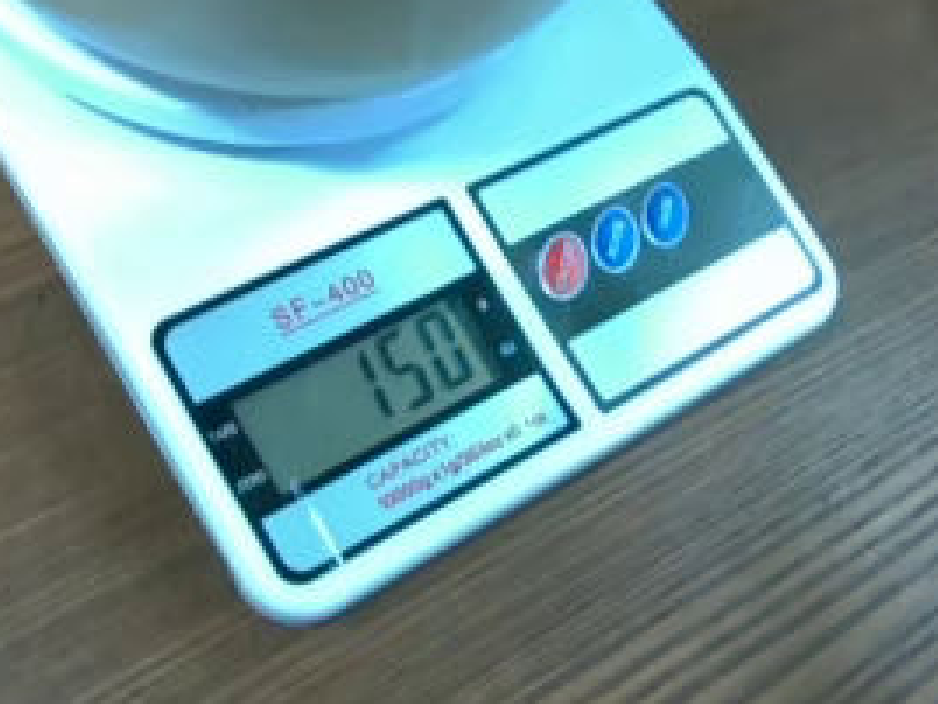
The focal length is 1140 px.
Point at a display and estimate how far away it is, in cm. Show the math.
Position in the image: (393, 380)
Endpoints: (257, 449), (479, 337)
Size in pixels = sqrt((479 - 257)**2 + (449 - 337)**2) = 249 px
Actual size ~ 5.0 cm
Depth = focal length * actual size / size in pixels = 1140 * 5.0 / 249 = 22.9 cm
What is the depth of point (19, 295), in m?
0.233
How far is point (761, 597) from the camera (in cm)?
24.5
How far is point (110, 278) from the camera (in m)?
0.214
